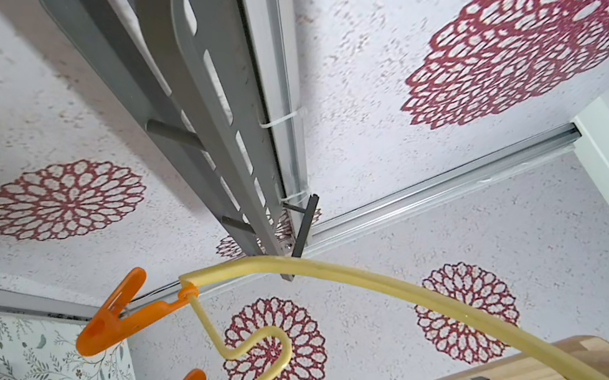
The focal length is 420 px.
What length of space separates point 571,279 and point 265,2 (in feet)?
2.596

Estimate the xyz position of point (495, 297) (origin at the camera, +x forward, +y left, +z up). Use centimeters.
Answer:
(82.3, -33.1, -18.6)

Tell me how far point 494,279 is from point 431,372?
19.7 cm

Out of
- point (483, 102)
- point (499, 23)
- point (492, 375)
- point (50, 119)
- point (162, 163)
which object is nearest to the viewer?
point (50, 119)

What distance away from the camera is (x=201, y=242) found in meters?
0.672

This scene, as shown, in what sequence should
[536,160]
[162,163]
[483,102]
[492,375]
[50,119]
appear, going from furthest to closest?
1. [536,160]
2. [483,102]
3. [162,163]
4. [492,375]
5. [50,119]

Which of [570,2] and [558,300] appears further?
[558,300]

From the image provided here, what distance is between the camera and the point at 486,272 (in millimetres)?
838

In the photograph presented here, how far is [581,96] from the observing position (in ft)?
2.519

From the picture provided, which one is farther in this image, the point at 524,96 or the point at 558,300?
the point at 558,300

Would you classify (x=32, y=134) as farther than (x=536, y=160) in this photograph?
No

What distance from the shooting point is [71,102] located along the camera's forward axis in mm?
294

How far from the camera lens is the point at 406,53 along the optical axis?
0.431 m

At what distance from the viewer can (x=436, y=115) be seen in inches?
23.32

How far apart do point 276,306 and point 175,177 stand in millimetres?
455

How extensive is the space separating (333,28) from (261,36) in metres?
0.098

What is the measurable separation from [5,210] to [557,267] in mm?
876

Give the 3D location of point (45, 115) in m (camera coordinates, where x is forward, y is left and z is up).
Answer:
(0.293, 0.199, 0.054)

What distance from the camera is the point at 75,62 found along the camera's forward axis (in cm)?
26.6

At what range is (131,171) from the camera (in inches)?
16.03

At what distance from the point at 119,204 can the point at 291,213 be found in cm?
22.7

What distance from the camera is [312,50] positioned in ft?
1.193

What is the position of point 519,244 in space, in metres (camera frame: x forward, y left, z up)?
(0.850, -0.378, -0.099)
